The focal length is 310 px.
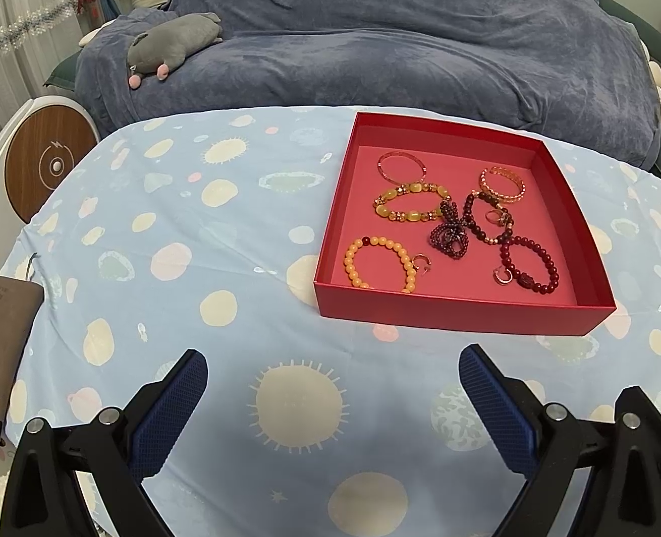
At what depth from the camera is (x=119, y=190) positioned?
358mm

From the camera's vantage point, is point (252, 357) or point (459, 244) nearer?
point (252, 357)

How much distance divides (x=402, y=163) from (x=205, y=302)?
26.2cm

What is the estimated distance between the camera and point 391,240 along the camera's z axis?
0.888 ft

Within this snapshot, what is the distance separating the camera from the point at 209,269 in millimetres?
269

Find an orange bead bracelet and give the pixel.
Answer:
(380, 262)

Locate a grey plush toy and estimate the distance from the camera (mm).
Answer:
(174, 39), 757 mm

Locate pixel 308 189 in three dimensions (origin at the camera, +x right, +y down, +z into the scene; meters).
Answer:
(-0.024, -0.084, 0.325)

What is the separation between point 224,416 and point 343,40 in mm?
1065

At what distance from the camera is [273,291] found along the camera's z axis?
25.3 centimetres

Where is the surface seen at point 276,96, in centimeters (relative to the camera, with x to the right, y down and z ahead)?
(-15.5, -49.6, 78.7)

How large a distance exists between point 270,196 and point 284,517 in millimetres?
295

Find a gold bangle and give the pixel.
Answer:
[503,182]

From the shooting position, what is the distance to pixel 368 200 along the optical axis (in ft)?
1.011

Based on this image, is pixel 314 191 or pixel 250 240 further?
pixel 314 191

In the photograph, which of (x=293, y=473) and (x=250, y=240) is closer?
(x=293, y=473)

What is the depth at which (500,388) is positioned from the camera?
0.251 feet

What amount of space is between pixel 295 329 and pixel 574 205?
29.0cm

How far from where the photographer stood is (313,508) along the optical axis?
0.156 meters

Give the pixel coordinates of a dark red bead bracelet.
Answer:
(532, 265)

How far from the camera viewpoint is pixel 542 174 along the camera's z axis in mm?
301

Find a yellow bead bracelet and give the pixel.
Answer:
(410, 202)

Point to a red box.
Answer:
(456, 316)
